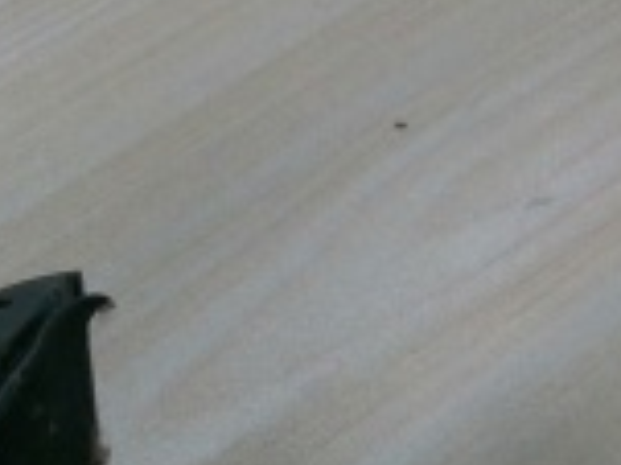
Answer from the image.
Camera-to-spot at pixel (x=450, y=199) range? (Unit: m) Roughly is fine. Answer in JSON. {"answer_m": 0.15}
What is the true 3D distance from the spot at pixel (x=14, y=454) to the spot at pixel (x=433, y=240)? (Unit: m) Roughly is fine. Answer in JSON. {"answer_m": 0.08}
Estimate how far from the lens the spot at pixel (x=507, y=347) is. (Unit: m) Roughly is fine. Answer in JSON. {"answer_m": 0.14}
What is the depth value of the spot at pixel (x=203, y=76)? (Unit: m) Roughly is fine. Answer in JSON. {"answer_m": 0.16}
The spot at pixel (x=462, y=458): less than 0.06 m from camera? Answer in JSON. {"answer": false}
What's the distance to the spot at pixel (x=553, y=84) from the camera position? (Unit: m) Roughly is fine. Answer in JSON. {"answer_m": 0.16}
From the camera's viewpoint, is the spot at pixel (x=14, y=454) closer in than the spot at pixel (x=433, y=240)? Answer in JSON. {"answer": true}
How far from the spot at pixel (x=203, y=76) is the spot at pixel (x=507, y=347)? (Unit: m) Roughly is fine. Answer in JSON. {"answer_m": 0.07}
